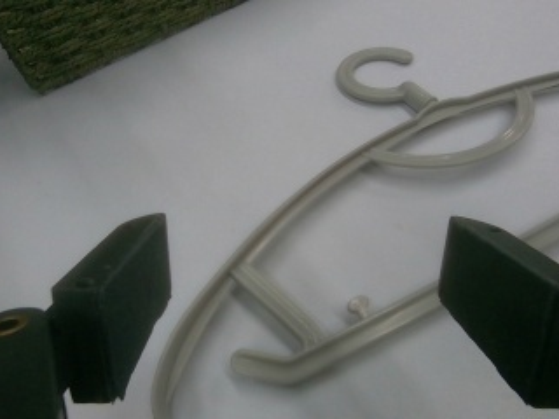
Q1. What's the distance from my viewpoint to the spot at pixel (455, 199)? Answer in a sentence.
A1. The camera is separated from the spot at pixel (455, 199) by 21.2 centimetres.

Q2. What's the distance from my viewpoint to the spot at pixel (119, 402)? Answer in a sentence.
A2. The camera is separated from the spot at pixel (119, 402) by 16.2 centimetres.

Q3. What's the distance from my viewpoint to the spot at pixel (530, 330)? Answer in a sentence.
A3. The camera is separated from the spot at pixel (530, 330) by 7.2 centimetres.

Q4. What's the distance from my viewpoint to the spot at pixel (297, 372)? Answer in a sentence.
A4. The camera is separated from the spot at pixel (297, 372) by 16.0 centimetres.

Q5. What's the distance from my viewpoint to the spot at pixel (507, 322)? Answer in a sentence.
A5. The camera is separated from the spot at pixel (507, 322) by 7.8 centimetres.

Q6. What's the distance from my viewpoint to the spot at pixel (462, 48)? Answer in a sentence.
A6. The camera is separated from the spot at pixel (462, 48) by 29.4 centimetres.

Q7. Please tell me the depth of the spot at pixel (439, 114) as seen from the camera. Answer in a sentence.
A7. The spot at pixel (439, 114) is at a depth of 24.1 centimetres.

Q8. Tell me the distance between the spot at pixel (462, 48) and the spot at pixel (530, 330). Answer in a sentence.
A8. Measured point to point, the spot at pixel (462, 48) and the spot at pixel (530, 330) are 28.2 centimetres apart.

